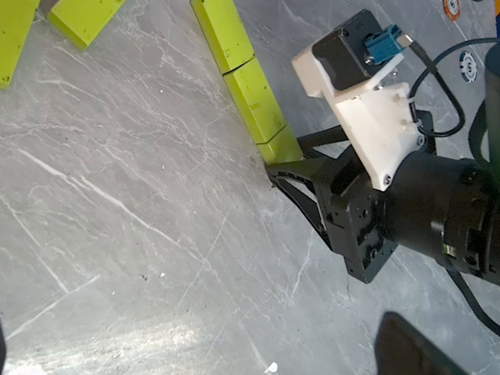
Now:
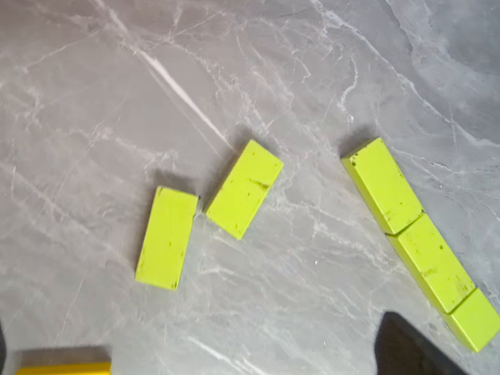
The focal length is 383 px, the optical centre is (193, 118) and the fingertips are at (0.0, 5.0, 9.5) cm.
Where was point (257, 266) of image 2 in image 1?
[102, 84]
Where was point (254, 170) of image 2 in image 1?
out of view
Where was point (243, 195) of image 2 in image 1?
[94, 1]
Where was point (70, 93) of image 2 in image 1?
out of view
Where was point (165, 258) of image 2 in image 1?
out of view
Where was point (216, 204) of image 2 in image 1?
[63, 3]
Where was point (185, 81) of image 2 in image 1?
out of view
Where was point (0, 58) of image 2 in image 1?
out of view
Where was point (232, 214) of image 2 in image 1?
[80, 18]
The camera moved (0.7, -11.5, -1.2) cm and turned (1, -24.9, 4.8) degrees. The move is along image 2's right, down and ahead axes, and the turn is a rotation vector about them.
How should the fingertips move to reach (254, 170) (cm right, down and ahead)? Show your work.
Same point in image 1: out of view, so can't triangulate
Estimated depth ~ 27.0 cm
Right of the camera ~ 4.3 cm
Down from the camera ~ 3.5 cm
From the fingertips = (right, down, depth) - fingertips = (4.3, 3.5, 27.0) - (0.0, 5.0, 9.5) = (4.3, -1.5, 17.5) cm
Between the fingers? no
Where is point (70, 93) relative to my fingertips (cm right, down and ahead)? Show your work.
Same point in image 1: out of view, so can't triangulate
Estimated depth ~ 27.9 cm
Right of the camera = (x - centre x) * depth / focal length = (70 - 193) * 27.9 / 383 = -9.0 cm
Down from the camera = (y - centre y) * depth / focal length = (93 - 118) * 27.9 / 383 = -1.8 cm
From the fingertips = (right, down, depth) - fingertips = (-9.0, -1.8, 27.9) - (0.0, 5.0, 9.5) = (-9.0, -6.8, 18.4) cm
Between the fingers? no
